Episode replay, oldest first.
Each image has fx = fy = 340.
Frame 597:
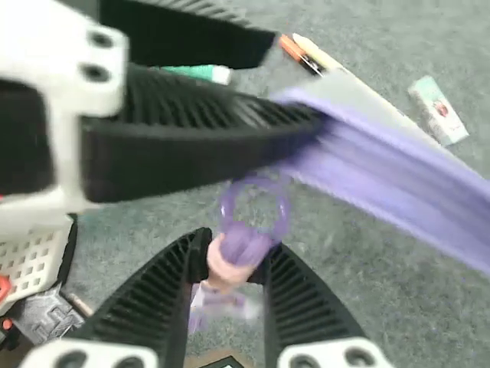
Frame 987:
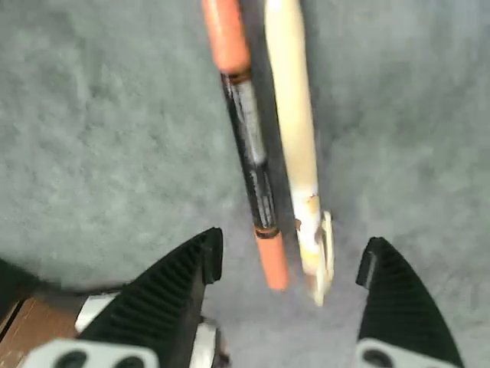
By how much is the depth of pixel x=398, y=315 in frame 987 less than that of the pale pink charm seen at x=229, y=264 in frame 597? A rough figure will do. 2cm.
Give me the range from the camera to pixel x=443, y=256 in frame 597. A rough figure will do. 28cm.
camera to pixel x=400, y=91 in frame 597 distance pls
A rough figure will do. 30cm.
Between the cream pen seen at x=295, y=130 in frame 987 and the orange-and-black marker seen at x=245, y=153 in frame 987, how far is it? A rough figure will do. 2cm.
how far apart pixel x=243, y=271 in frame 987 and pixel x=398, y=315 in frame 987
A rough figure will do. 12cm.
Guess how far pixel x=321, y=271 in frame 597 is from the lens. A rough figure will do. 28cm.
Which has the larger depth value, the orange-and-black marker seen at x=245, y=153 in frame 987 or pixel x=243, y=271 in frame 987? Pixel x=243, y=271 in frame 987.
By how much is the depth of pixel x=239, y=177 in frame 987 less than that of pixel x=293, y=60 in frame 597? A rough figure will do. 15cm.
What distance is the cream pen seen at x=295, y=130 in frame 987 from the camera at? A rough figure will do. 12cm.
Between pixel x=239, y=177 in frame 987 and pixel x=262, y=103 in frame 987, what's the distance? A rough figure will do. 4cm.
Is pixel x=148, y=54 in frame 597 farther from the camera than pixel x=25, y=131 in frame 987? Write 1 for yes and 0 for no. 0
